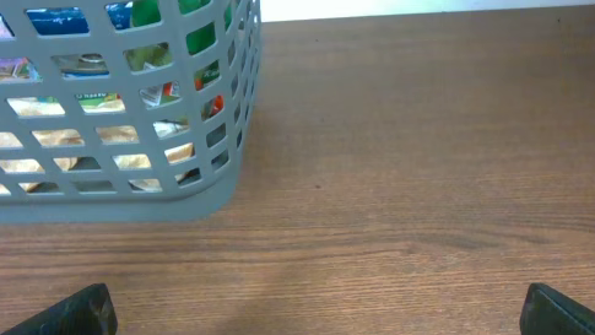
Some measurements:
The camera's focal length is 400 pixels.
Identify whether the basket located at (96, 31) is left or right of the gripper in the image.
left
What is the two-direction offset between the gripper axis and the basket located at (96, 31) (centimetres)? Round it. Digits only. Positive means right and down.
-10, -5
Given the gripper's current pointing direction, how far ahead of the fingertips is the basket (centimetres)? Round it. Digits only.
12
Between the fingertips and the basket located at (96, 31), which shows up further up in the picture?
the basket located at (96, 31)
